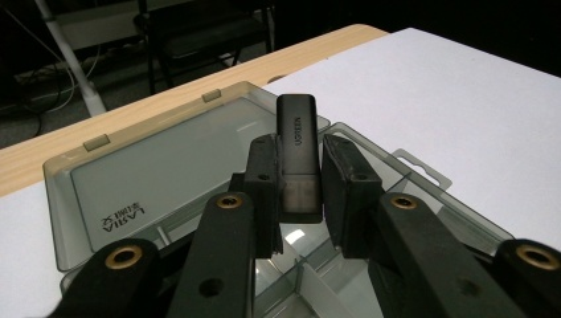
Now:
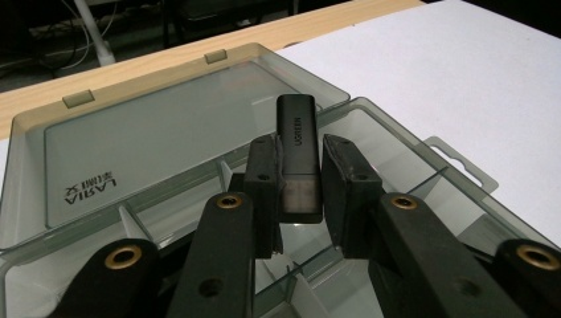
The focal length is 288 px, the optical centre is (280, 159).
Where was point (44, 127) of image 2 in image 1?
[69, 170]
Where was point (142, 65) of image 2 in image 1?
[144, 107]
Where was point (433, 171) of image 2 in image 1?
[400, 176]
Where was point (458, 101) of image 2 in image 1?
[421, 117]
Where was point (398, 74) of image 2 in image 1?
[369, 98]
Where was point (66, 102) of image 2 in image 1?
[86, 147]
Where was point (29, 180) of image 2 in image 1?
[67, 216]
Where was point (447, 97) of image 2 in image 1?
[412, 114]
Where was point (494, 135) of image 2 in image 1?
[452, 143]
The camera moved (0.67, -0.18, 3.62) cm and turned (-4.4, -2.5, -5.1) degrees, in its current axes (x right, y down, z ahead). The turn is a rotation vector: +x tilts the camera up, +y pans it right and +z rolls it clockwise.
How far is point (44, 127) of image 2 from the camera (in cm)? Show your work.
Same point in image 1: (69, 170)
Lens distortion: small
Without the rotation = (69, 170) rotated by (4.4, 2.5, 5.1) degrees = (88, 130)
Parallax in x = 88 - 44 = 44 px
Pixels from centre = 88 - 280 = -192 px
Depth = (focal length · move right - pixels from centre · move ahead) / parallax = (288 · 0.67 - (-192) · 3.62) / 44 = (192.96 - (-695.04)) / 44 = 888 / 44 = 20.2 cm
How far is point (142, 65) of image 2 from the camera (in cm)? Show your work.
Same point in image 1: (144, 107)
Lens distortion: small
Without the rotation = (144, 107) rotated by (4.4, 2.5, 5.1) degrees = (163, 74)
Parallax in x = 163 - 142 = 21 px
Pixels from centre = 163 - 280 = -117 px
Depth = (focal length · move right - pixels from centre · move ahead) / parallax = (288 · 0.67 - (-117) · 3.62) / 21 = (192.96 - (-423.54)) / 21 = 616.5 / 21 = 29.4 cm
